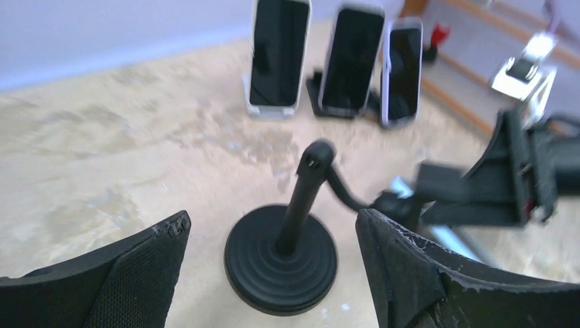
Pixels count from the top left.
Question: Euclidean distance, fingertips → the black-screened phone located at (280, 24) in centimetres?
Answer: 30.5

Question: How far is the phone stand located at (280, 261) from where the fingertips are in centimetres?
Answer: 14.0

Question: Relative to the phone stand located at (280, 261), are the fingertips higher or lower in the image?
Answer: higher

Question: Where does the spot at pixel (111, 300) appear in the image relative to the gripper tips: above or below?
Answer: below

